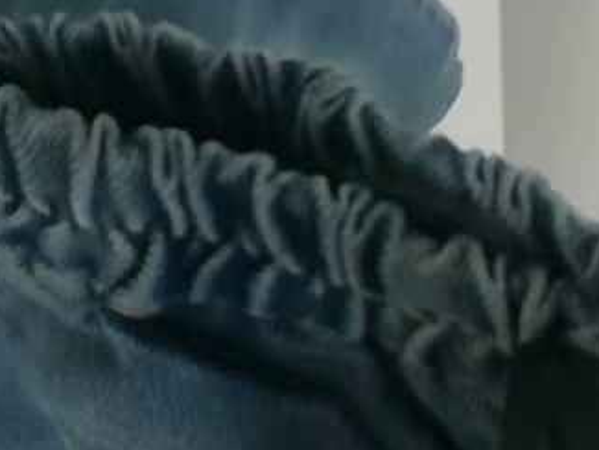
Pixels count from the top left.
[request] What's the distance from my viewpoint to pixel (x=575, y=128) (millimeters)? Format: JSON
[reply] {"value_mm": 865}
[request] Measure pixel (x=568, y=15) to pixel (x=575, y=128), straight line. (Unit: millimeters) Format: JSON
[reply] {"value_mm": 114}
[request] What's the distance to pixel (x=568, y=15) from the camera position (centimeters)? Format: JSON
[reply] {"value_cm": 77.8}
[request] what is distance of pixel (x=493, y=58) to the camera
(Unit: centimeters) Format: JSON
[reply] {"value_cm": 71.2}
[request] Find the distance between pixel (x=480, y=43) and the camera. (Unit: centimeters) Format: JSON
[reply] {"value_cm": 68.1}
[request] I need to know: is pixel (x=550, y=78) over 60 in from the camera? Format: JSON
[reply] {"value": false}
